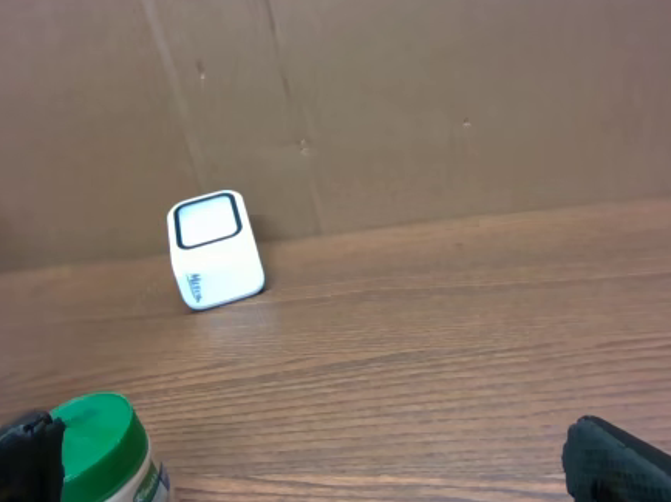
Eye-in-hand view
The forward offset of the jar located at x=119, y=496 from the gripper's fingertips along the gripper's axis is 4.3 in.
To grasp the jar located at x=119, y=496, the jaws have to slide left.
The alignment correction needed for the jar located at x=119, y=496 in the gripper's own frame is 4.2 in left and 5.8 in down.
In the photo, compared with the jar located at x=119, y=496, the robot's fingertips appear higher.
